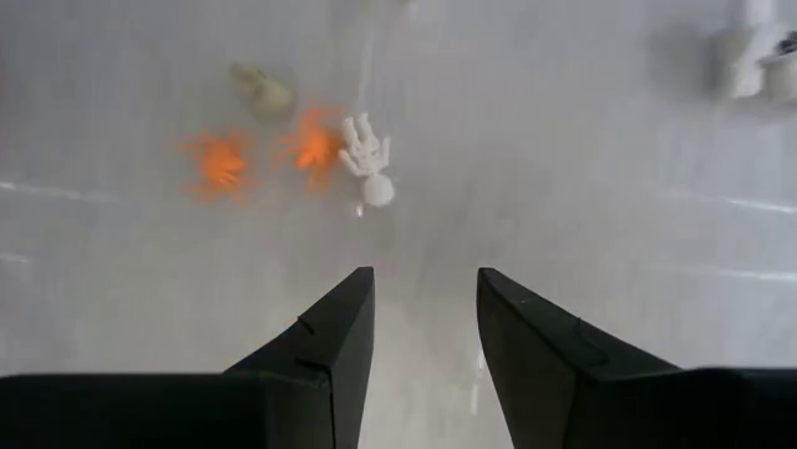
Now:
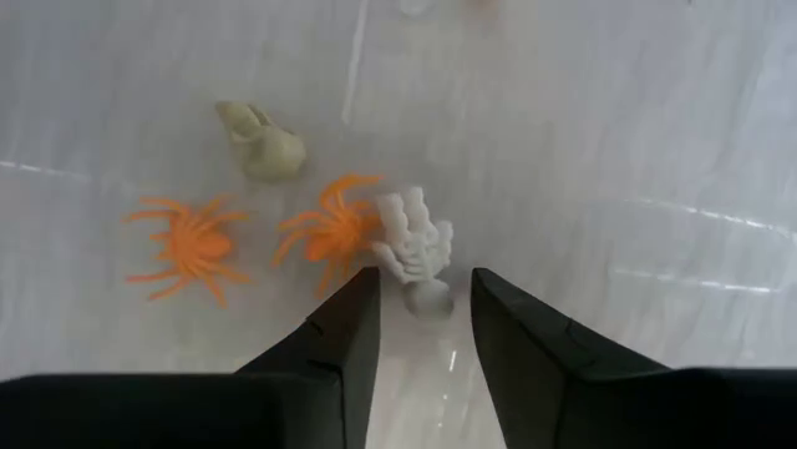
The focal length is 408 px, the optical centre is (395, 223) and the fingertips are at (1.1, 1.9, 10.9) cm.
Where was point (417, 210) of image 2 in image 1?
[364, 127]
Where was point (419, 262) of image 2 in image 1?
[366, 161]
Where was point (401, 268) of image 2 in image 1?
[355, 166]
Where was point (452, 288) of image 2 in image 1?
[398, 186]
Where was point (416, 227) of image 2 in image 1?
[364, 139]
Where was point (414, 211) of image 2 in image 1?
[362, 128]
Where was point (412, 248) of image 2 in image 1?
[361, 152]
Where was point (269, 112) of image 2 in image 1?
[265, 69]
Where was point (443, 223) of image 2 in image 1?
[385, 139]
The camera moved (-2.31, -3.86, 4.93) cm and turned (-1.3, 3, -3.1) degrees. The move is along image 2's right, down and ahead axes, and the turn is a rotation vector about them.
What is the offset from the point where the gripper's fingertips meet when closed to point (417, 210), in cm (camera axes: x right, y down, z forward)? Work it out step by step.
Match in image 1: (364, 127)
Lens distortion: small
Corrected for the turn = (364, 127) rotated by (1.3, -3, 3.1) degrees = (348, 115)
Shift in y = 115 - 210 = -95 px
Pixels from centre = 115 - 223 = -108 px
Depth = (focal length × move down - pixels from centre × move ahead) / shift = (408 × (-3.86) - (-108) × 4.93) / (-95) = (-1574.88 - (-532.44)) / (-95) = -1042.44 / (-95) = 11.0 cm
Right of the camera = (x - centre x) × depth / focal length = (417 - 395) × 11.0 / 408 = 0.6 cm
Down from the camera = (y - centre y) × depth / focal length = (210 - 223) × 11.0 / 408 = -0.4 cm
From the fingertips = (right, down, depth) - fingertips = (0.6, -0.4, 11.0) - (1.1, 1.9, 10.9) = (-0.5, -2.3, 0.1) cm
If I closed now, would that point be between the fingertips? no
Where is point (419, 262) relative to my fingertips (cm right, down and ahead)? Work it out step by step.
Match in image 1: (366, 161)
Lens distortion: small
Corrected for the turn = (366, 161) rotated by (1.3, -3, 3.1) degrees = (348, 149)
Shift in y = 149 - 262 = -113 px
Pixels from centre = 149 - 223 = -74 px
Depth = (focal length × move down - pixels from centre × move ahead) / shift = (408 × (-3.86) - (-74) × 4.93) / (-113) = (-1574.88 - (-364.82)) / (-113) = -1210.06 / (-113) = 10.7 cm
Right of the camera = (x - centre x) × depth / focal length = (419 - 395) × 10.7 / 408 = 0.6 cm
Down from the camera = (y - centre y) × depth / focal length = (262 - 223) × 10.7 / 408 = 1.0 cm
From the fingertips = (right, down, depth) - fingertips = (0.6, 1.0, 10.7) - (1.1, 1.9, 10.9) = (-0.5, -0.9, -0.2) cm
If I closed now, would that point be between the fingertips? yes
